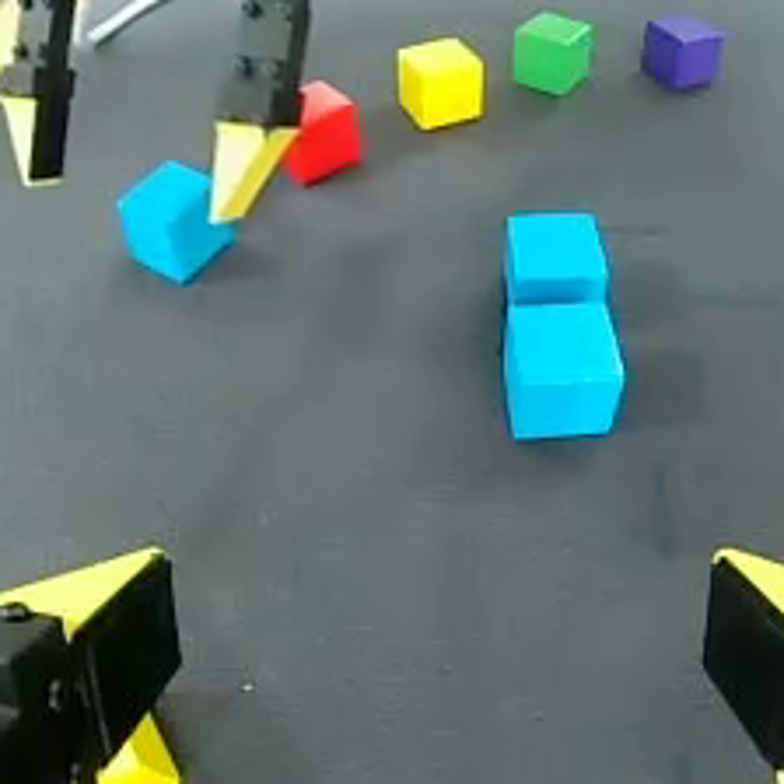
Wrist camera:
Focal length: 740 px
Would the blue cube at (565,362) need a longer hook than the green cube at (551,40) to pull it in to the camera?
no
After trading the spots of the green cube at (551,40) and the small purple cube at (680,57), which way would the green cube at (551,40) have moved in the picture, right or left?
right
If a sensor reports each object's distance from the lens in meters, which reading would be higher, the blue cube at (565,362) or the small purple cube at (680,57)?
the small purple cube
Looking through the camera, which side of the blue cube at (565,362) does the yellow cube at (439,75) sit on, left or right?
left
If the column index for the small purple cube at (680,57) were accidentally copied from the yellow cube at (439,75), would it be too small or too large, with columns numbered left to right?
too small
